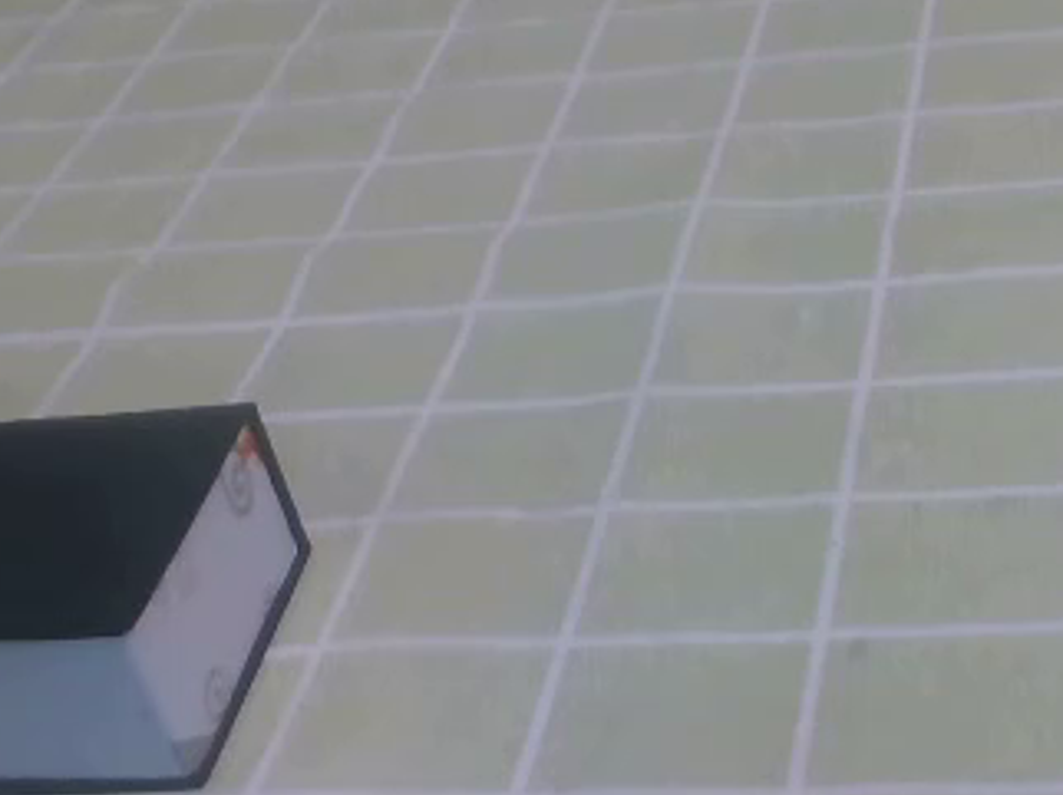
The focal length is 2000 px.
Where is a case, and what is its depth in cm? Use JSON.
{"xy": [1, 605], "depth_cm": 34.9}
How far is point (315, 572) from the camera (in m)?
0.409
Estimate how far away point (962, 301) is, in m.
0.445
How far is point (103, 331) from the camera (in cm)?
50.3
